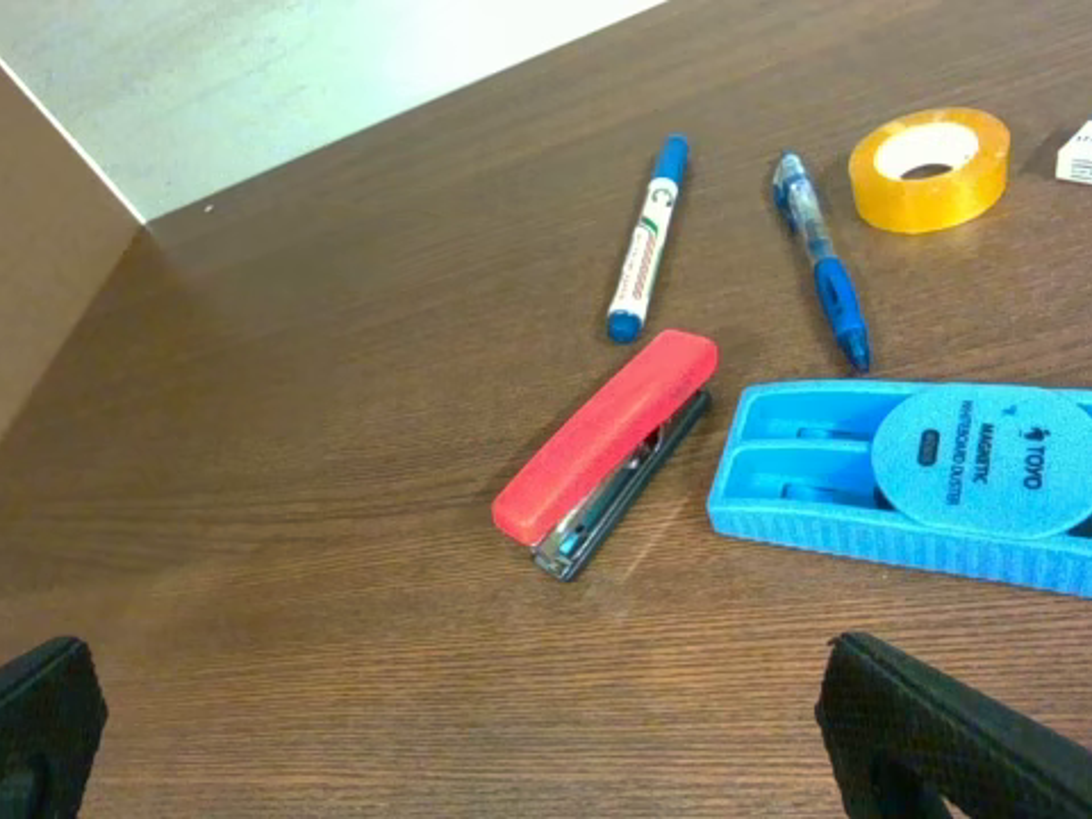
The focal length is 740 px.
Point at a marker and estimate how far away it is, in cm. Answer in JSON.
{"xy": [654, 226], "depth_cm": 34.6}
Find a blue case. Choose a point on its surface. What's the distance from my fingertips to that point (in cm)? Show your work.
Where the fingertips would meet: at (463, 672), depth ≈ 9.5 cm
Blue case: at (993, 481), depth ≈ 19.4 cm
Forward = object depth − fingertip depth = 19.4 − 9.5 = 9.9 cm
Right of the fingertips ≈ 13.9 cm
Down from the fingertips ≈ -1.5 cm
Distance = √(forward² + right² + down²) = √(9.9² + 13.9² + (-1.5)²) = 17.1 cm
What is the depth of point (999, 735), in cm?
6.7
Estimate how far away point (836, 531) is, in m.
0.21
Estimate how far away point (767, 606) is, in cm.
22.6
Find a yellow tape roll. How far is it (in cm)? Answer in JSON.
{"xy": [915, 201], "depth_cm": 28.5}
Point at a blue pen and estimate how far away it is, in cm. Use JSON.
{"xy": [795, 194], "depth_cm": 32.4}
